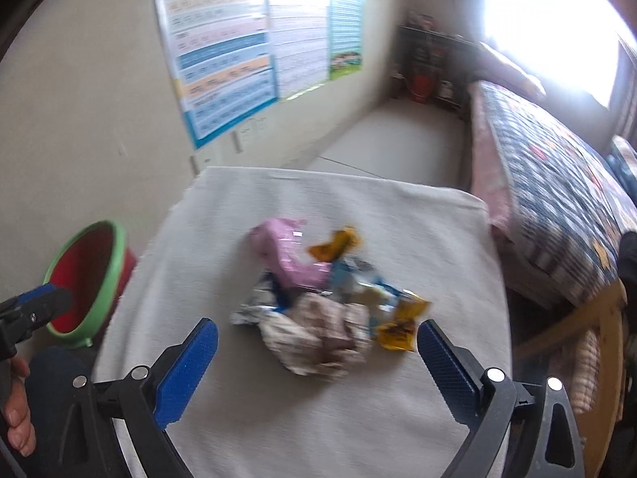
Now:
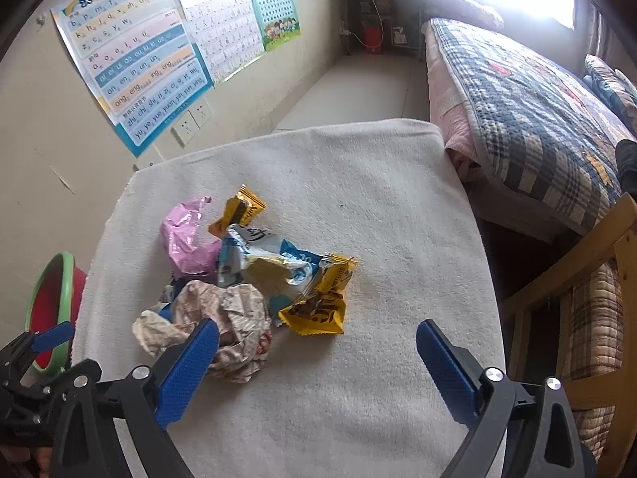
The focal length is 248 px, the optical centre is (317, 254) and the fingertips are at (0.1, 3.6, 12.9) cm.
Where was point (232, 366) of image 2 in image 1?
[345, 367]
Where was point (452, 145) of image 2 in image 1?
[495, 222]
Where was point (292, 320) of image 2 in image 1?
[383, 336]
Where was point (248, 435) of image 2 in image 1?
[322, 428]
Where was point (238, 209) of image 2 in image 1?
[347, 242]
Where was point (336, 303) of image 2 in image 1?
[411, 329]
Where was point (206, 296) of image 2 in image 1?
[331, 309]
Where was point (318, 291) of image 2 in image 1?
[407, 318]
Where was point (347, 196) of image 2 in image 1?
[417, 248]
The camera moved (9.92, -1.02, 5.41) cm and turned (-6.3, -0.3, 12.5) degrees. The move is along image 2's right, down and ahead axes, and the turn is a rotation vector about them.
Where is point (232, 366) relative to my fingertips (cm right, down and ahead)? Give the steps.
Same point in image 1: (345, 367)
Lens distortion: too large to triangulate
Estimated depth ≈ 14.9 cm
Right of the camera ≈ -5.7 cm
Down from the camera ≈ 7.6 cm
Offset = (right, down, depth) − fingertips = (-5.7, 7.6, 14.9) − (0.1, 3.6, 12.9) = (-5.8, 4.0, 2.0) cm
Between the fingers? no
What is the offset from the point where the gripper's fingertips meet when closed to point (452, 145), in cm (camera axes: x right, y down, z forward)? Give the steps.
Same point in image 1: (495, 222)
Lens distortion: too large to triangulate
Estimated depth ≈ 25.2 cm
Right of the camera ≈ 16.7 cm
Down from the camera ≈ -13.5 cm
Offset = (right, down, depth) − fingertips = (16.7, -13.5, 25.2) − (0.1, 3.6, 12.9) = (16.6, -17.1, 12.3) cm
Between the fingers? no
